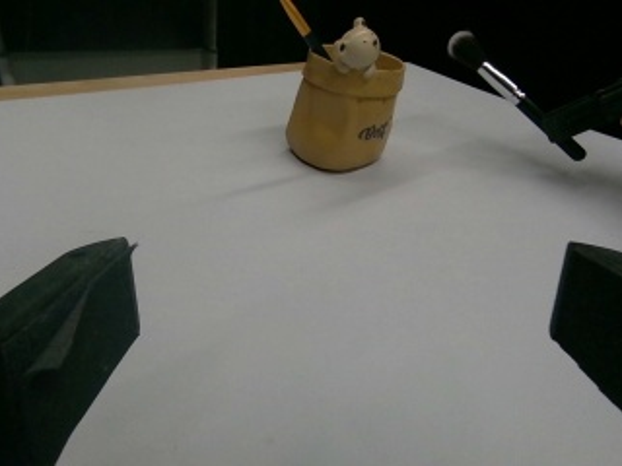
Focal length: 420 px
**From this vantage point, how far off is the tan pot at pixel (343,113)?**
29.9cm.

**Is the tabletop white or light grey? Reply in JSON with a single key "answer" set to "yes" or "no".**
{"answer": "yes"}

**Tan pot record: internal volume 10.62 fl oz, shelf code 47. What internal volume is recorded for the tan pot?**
The recorded internal volume is 10.62 fl oz.

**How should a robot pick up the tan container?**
Gently, by its sides, keeping it upright.

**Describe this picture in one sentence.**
A tan pot with a small animal figure on its rim stands on a white table, with a stick-like item in it, while a dark gripper at the right holds a soft-tipped brush.

